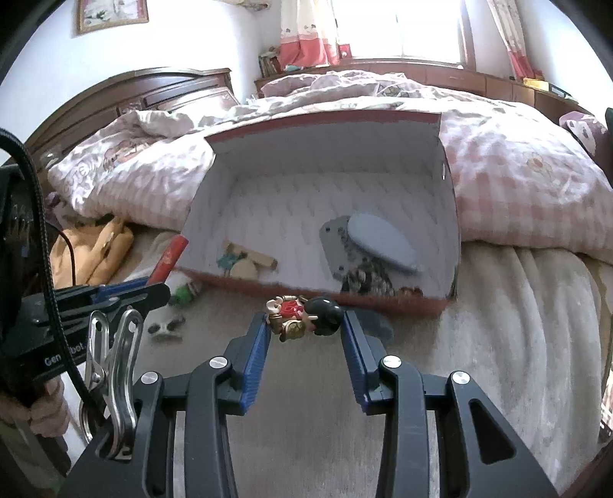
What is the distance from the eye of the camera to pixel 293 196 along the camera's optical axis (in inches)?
11.01

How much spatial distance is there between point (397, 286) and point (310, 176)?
175 millimetres

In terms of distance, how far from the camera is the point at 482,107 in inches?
11.52

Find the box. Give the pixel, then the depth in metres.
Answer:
(325, 126), 0.217 metres

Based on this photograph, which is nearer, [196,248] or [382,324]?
[382,324]

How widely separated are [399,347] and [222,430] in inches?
6.12

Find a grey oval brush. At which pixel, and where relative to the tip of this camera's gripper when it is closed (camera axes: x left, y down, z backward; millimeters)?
[379, 241], offset (-64, -51, -74)

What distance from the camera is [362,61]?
1.72 m

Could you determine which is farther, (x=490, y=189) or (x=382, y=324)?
(x=490, y=189)

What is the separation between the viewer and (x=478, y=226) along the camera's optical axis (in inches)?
7.87

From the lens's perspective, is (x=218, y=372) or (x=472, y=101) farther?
(x=472, y=101)

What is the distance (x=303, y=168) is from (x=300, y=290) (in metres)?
0.17

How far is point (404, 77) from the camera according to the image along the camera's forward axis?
0.87 metres

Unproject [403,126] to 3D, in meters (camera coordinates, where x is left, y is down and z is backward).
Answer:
(-0.094, -0.127, -0.189)

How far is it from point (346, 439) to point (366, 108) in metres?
0.27

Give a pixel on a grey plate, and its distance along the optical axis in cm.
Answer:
[336, 249], 22.8 cm

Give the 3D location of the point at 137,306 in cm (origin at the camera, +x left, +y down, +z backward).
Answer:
(11.3, 3.2, -12.6)

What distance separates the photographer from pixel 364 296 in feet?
0.53

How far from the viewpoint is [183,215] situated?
0.33 m

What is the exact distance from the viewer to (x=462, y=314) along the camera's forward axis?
0.17 metres
